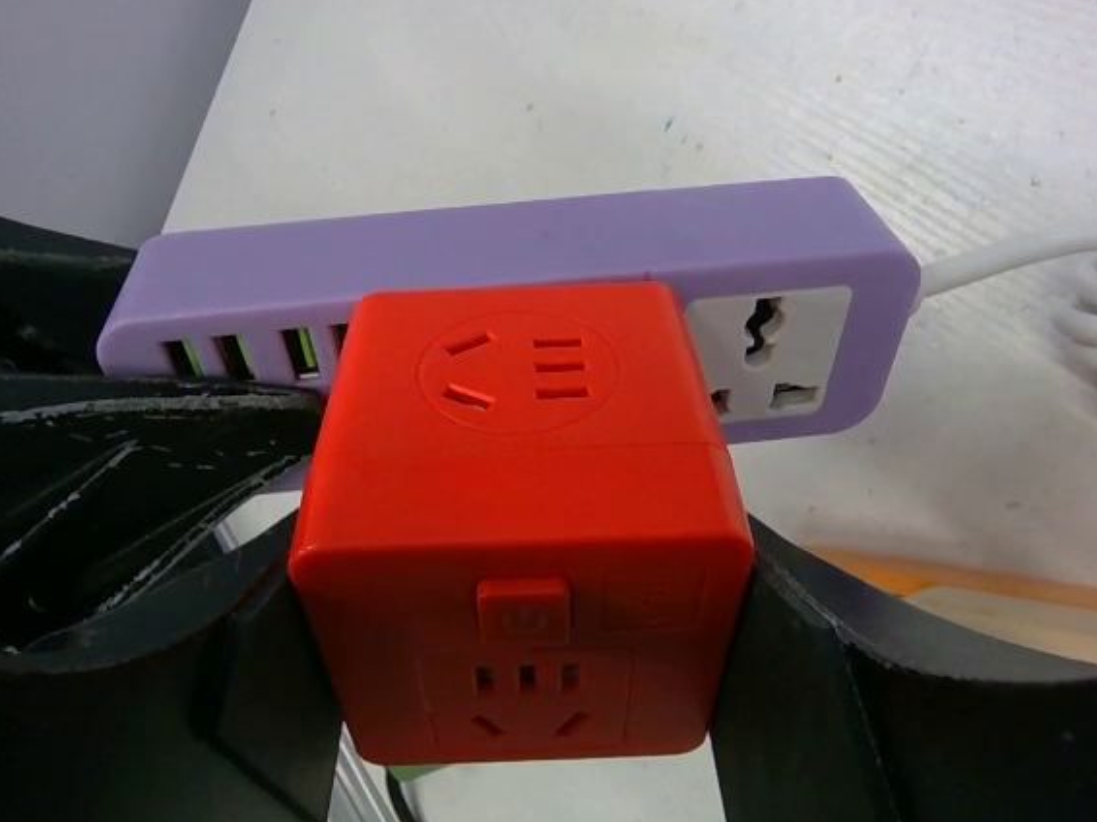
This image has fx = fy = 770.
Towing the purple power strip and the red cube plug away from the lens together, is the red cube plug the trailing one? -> Yes
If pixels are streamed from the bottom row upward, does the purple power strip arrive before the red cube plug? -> No
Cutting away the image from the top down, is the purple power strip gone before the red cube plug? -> Yes
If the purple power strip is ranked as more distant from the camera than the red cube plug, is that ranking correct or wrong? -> Correct
